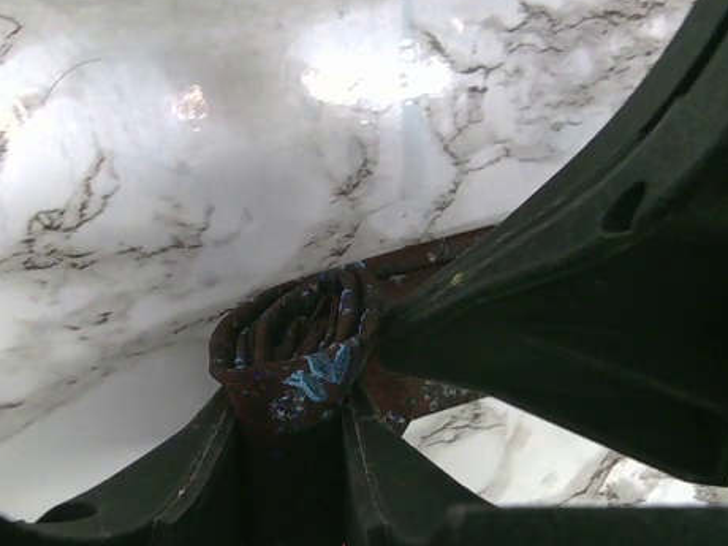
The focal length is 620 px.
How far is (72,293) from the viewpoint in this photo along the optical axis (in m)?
0.16

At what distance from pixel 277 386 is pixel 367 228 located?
99 millimetres

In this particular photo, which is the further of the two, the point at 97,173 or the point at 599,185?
the point at 97,173

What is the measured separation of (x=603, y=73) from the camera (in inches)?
9.40

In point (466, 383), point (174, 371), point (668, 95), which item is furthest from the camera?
point (174, 371)

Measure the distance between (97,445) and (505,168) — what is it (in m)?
0.16

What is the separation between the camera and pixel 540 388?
0.14 m

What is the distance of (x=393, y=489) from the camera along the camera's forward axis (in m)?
0.08

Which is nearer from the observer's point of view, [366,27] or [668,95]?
[668,95]

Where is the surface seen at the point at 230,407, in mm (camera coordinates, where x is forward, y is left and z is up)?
(118, 26, -26)

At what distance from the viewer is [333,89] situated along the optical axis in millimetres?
189

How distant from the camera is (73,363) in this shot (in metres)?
0.16

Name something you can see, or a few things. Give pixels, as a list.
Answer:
- coil [295, 344]

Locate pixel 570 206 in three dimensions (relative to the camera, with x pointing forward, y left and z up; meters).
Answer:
(0.114, -0.037, 0.012)

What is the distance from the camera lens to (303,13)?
18.2 centimetres

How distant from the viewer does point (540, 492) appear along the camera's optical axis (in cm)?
25.3

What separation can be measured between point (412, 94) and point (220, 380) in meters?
0.12

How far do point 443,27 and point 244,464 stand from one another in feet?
0.50
